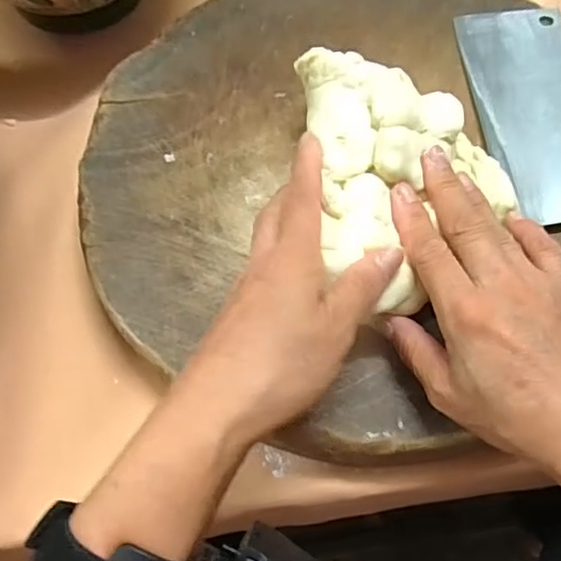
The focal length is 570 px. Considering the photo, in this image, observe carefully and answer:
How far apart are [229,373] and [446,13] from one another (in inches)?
12.95

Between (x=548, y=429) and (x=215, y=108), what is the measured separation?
0.291m

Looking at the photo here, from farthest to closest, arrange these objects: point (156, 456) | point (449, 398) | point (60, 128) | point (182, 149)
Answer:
point (60, 128), point (182, 149), point (449, 398), point (156, 456)

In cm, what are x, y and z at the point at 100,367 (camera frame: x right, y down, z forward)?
(-10.5, 5.5, 35.9)

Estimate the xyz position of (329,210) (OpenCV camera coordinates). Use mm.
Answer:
(26, -32, 286)

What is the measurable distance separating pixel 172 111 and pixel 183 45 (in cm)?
5.6

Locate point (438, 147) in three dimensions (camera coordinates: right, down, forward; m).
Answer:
(0.081, -0.065, 0.289)

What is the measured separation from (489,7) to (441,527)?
82.8cm

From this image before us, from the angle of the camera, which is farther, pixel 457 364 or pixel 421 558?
pixel 421 558

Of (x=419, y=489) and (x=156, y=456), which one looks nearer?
(x=156, y=456)

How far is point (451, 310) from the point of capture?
0.241m

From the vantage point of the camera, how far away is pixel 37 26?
52.0 cm

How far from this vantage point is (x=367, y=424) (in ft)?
0.923

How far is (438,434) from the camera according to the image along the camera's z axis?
273mm

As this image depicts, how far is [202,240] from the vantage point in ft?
1.155

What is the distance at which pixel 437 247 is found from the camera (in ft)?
0.867

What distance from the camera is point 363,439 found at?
10.97 inches

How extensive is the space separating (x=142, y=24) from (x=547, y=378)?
0.451 m

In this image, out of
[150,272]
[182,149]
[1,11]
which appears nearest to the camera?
[150,272]

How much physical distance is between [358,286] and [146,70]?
24.7 centimetres

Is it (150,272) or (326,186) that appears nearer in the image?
(326,186)

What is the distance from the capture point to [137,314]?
0.329 meters

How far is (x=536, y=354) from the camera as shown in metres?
0.225
